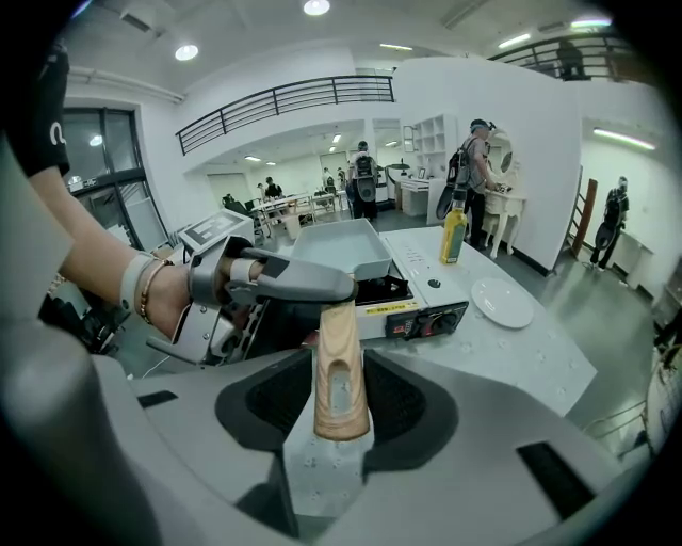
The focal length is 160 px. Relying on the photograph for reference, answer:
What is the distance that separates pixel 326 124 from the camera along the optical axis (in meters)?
3.17

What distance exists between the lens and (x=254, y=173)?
5.02 m

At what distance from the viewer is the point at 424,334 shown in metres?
0.24

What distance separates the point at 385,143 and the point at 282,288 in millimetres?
7109

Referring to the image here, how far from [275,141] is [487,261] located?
529.6 centimetres

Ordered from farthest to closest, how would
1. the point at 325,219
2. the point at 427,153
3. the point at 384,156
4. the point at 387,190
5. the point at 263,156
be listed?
1. the point at 384,156
2. the point at 263,156
3. the point at 325,219
4. the point at 387,190
5. the point at 427,153

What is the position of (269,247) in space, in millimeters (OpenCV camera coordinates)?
(-1345, -454, 2866)

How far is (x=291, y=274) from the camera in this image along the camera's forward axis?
0.12 metres

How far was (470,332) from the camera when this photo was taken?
9.50 inches

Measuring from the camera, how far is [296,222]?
2.89 m

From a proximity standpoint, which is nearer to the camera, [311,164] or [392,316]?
[392,316]

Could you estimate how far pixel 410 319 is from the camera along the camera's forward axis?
0.22 m

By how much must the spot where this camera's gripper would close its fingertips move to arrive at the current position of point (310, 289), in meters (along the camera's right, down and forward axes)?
(-0.015, -0.040, 0.009)

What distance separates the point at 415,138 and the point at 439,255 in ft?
12.06

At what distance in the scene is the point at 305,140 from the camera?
4056mm

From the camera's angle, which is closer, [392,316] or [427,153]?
[392,316]

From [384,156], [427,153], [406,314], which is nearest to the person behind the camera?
[406,314]

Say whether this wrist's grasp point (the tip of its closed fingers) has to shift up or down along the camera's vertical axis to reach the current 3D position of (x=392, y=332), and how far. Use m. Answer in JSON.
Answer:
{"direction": "down", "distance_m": 0.040}

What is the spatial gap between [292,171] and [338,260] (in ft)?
20.34

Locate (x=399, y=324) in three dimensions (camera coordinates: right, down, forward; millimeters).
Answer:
(87, 78, 225)

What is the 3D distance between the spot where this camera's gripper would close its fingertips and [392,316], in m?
0.14

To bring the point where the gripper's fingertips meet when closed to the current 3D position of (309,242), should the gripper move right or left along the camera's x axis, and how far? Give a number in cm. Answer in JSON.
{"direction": "left", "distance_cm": 6.4}

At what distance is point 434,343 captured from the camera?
0.798 ft

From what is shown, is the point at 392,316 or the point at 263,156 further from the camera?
the point at 263,156

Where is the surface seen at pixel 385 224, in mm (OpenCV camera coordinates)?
(831, -887, 2875)

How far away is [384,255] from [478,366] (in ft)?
0.80

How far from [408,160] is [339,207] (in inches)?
90.19
